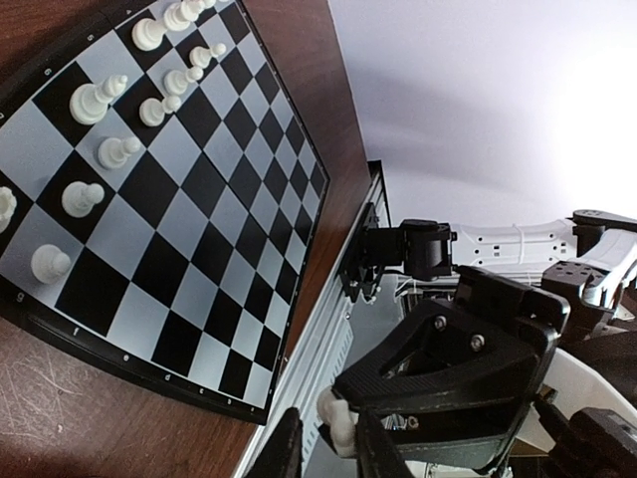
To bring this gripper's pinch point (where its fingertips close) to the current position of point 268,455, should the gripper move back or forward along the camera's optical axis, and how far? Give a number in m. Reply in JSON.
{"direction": "back", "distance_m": 0.027}

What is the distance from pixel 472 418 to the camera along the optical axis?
12.5 cm

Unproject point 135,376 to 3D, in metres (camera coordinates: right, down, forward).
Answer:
(-0.100, 0.067, 0.146)

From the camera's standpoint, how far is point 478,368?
0.109m

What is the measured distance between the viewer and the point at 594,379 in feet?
0.350

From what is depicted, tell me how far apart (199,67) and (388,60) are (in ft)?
1.484

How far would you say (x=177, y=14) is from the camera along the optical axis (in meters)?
0.131

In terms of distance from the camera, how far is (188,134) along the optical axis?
0.187 m

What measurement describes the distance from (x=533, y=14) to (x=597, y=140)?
267 millimetres

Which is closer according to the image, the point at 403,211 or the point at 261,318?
the point at 261,318

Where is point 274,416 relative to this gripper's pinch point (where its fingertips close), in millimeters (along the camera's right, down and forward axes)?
(-52, 109, 198)

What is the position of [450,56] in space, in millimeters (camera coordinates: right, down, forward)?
(217, -338, 499)

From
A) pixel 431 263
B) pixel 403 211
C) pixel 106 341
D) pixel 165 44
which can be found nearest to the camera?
pixel 106 341

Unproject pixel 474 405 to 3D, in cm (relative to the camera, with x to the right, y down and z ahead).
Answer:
(5.5, 5.9, 10.9)

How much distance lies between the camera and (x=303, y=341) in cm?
35.4

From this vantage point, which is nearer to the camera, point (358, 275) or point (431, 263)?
point (431, 263)

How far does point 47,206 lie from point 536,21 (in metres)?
0.677

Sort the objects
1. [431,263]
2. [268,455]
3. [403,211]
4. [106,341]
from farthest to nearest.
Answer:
[403,211]
[431,263]
[106,341]
[268,455]

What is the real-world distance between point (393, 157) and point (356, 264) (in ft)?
0.890

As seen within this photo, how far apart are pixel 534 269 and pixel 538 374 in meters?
0.371

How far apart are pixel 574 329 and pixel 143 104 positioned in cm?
30.0

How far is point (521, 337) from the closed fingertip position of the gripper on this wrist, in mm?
87

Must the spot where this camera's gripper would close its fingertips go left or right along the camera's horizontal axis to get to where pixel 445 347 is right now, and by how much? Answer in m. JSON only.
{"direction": "right", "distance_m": 0.051}

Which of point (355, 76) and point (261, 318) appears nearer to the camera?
point (261, 318)

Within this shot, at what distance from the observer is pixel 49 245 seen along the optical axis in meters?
0.105

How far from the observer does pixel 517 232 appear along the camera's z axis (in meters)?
0.428

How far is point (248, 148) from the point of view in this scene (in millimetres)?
246
